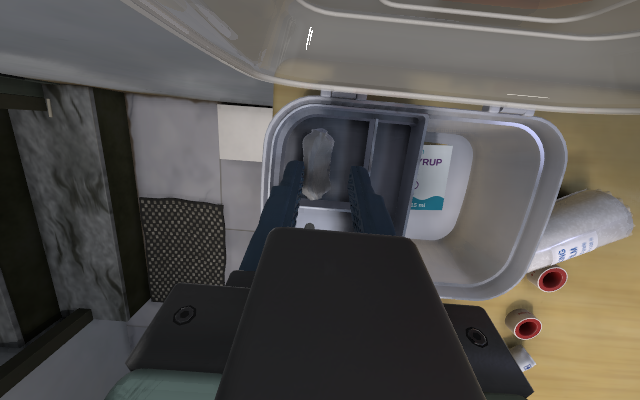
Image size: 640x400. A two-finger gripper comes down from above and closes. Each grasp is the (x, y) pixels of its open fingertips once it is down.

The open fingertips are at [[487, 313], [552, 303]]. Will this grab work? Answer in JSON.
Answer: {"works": false, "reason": "slips"}

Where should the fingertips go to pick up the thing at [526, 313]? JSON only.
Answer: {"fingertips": [[501, 333], [538, 307]]}

